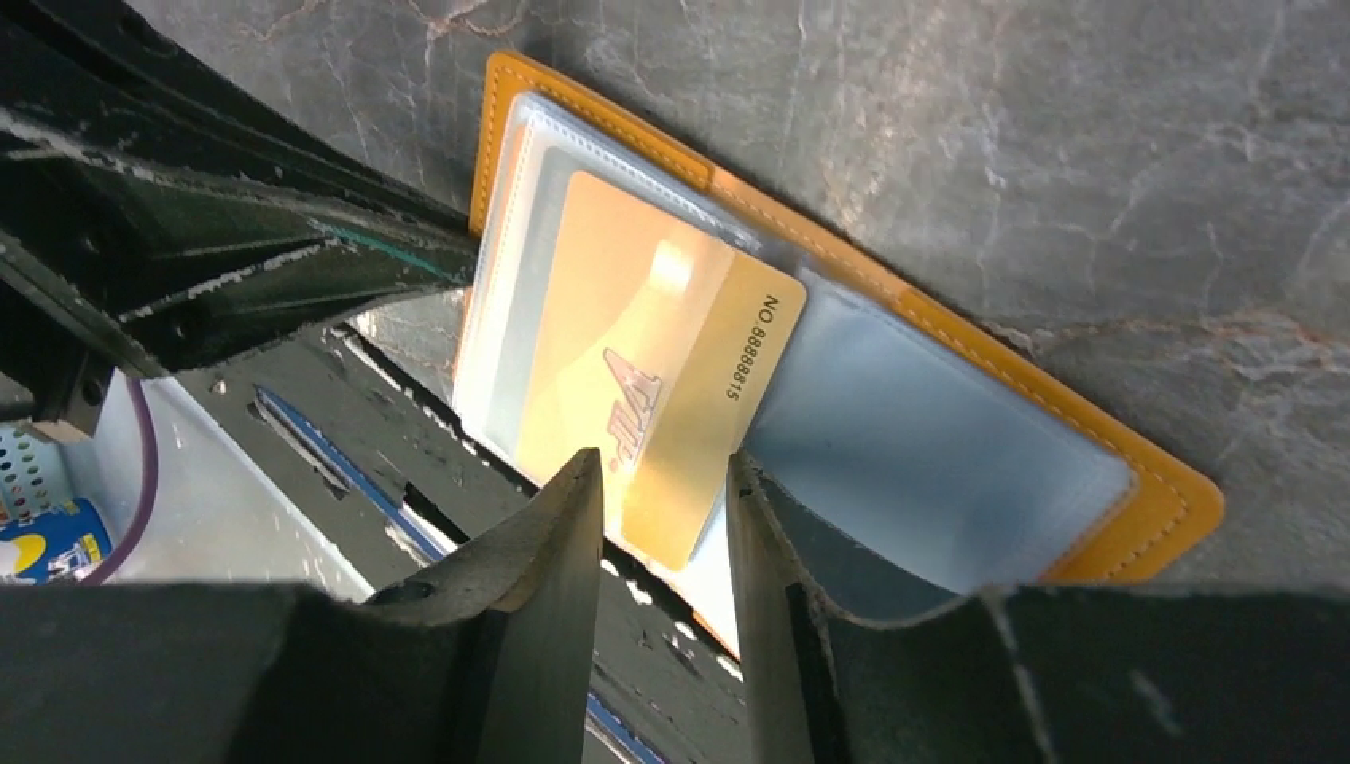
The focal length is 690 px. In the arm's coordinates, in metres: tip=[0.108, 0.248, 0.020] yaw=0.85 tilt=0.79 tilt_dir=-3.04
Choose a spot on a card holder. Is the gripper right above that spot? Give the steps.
Card holder: pixel (1164, 513)
Where the gripper would land: (682, 449)
Gap right in the picture ≈ 0.088 m
Gap up in the picture ≈ 0.013 m (measured in the arm's xy plane; from this camera angle, the point appears below the landing spot)
Picture right, in the arm's axes = (cos(yaw), sin(yaw)) = (cos(0.85), sin(0.85)) = (0.660, 0.751)
Picture up, in the arm's axes = (-sin(yaw), cos(yaw)) = (-0.751, 0.660)
Move = gap right · picture right + gap up · picture up = 0.088 · (0.660, 0.751) + 0.013 · (-0.751, 0.660) = (0.048, 0.075) m
New position = tip + move = (0.108, 0.248) + (0.048, 0.075) = (0.156, 0.323) m
Length of the move = √(0.048² + 0.075²) = 0.089 m
Lined up (within 0.02 m)? 0.089 ≥ 0.02, so no
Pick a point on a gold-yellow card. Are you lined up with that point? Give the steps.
Gold-yellow card: pixel (672, 314)
Where the gripper would land: (682, 449)
Gap right in the picture ≈ -0.001 m
Gap up in the picture ≈ 0.032 m
Picture right, in the arm's axes = (cos(yaw), sin(yaw)) = (cos(0.85), sin(0.85)) = (0.660, 0.751)
Picture up, in the arm's axes = (-sin(yaw), cos(yaw)) = (-0.751, 0.660)
Move = gap right · picture right + gap up · picture up = -0.001 · (0.660, 0.751) + 0.032 · (-0.751, 0.660) = (-0.025, 0.020) m
New position = tip + move = (0.108, 0.248) + (-0.025, 0.020) = (0.083, 0.268) m
Length of the move = √((-0.025)² + 0.020²) = 0.032 m
Lined up (within 0.02 m)? 0.032 ≥ 0.02, so no
